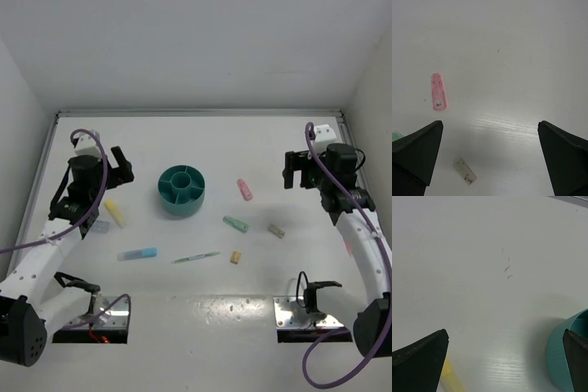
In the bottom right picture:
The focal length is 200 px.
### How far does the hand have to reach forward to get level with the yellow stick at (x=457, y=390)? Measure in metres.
0.023 metres

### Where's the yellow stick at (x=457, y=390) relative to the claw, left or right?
Left

